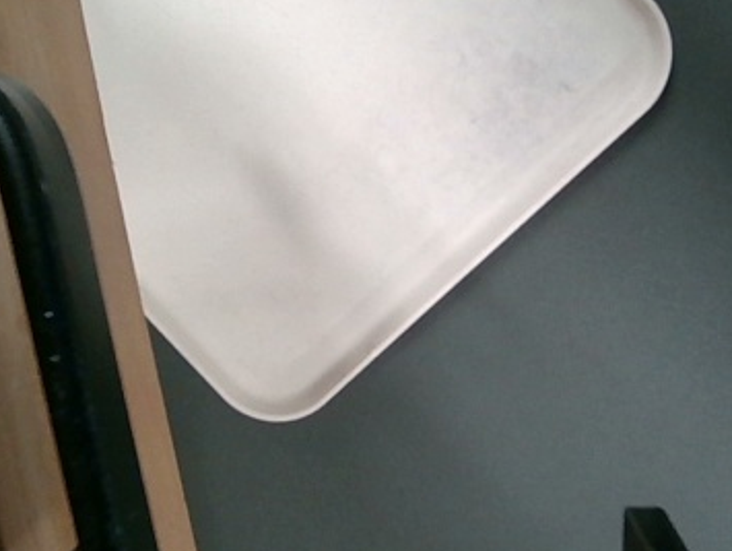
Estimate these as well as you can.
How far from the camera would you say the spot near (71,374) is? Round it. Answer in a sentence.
Relative to the camera, the spot near (71,374) sits at a depth of 0.11 m.

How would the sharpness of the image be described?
Slightly soft and grainy

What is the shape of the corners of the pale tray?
Rounded

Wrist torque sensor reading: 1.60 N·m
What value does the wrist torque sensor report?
The wrist torque sensor reports 1.60 N·m.

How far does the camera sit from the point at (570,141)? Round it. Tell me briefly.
The camera depth at the point at (570,141) is 0.36 m.

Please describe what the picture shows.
The picture shows part of a pale tray with a raised rim on a dark grey surface, with a wood-coloured strip and a curved black object along the left side.

